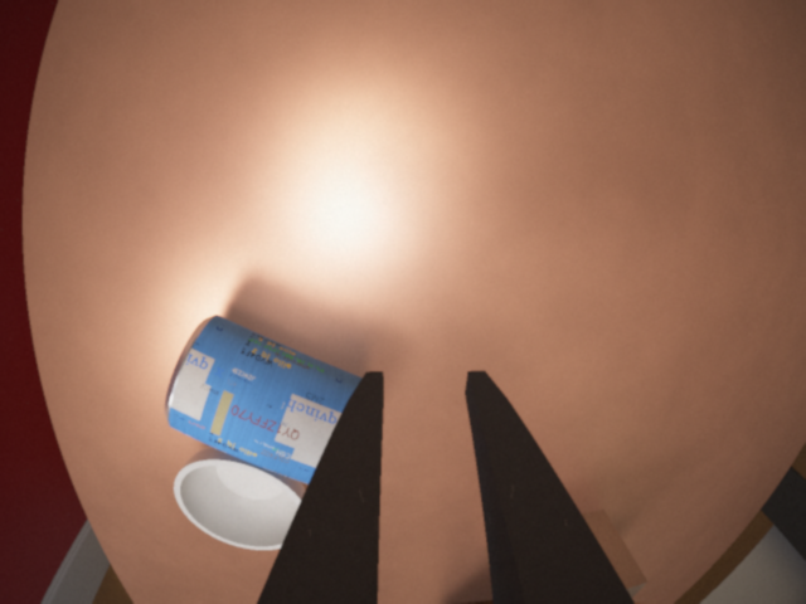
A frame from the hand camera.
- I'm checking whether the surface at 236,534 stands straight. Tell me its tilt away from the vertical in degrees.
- 6°
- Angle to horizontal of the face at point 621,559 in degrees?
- 90°
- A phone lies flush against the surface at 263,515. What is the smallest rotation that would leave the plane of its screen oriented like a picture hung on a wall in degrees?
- 39°
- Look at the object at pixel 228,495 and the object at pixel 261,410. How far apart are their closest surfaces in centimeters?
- 1 centimetre
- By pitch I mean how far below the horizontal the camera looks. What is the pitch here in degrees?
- 70°
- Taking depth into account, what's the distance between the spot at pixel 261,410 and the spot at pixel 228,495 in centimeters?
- 16 centimetres
